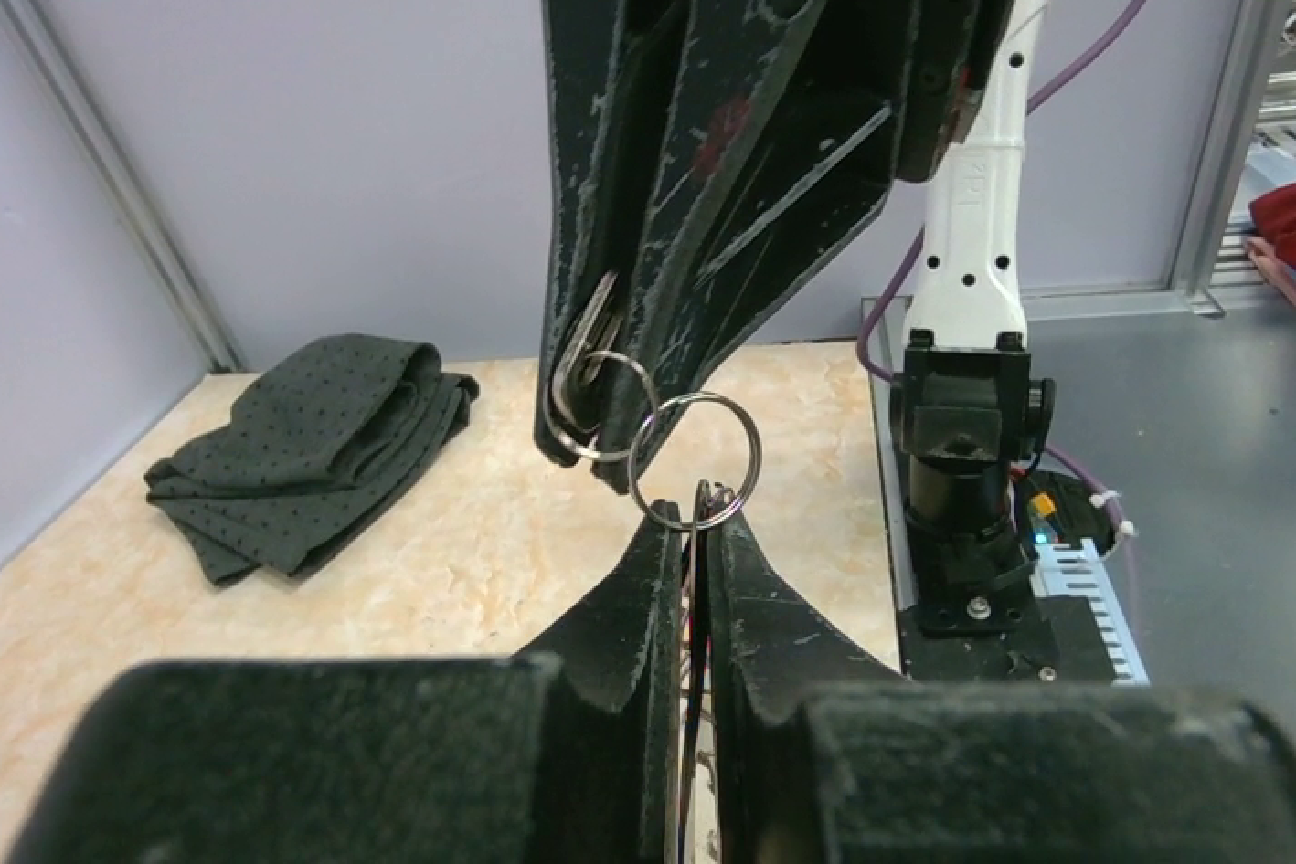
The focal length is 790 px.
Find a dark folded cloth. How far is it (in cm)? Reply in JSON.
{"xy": [306, 452], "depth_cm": 64.3}
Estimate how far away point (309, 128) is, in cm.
73.7
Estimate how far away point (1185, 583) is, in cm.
47.5
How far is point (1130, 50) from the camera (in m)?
0.630
